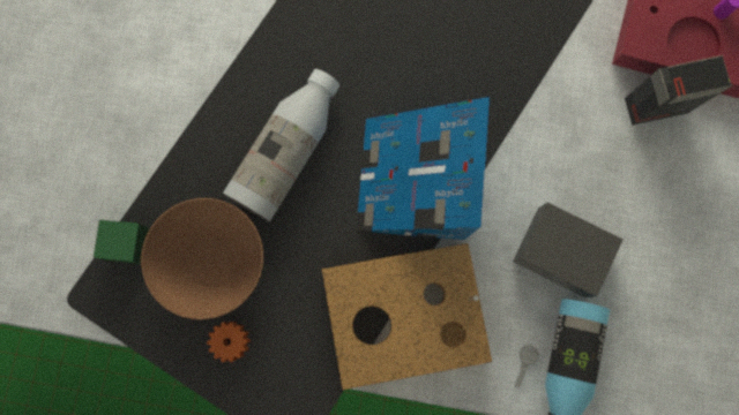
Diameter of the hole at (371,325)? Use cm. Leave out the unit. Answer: 3.8
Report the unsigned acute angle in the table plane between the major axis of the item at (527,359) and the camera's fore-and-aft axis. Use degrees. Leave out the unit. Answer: 23
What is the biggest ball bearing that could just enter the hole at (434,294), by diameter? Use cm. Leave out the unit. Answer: 2.2
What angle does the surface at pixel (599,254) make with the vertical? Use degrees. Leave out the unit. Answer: 90
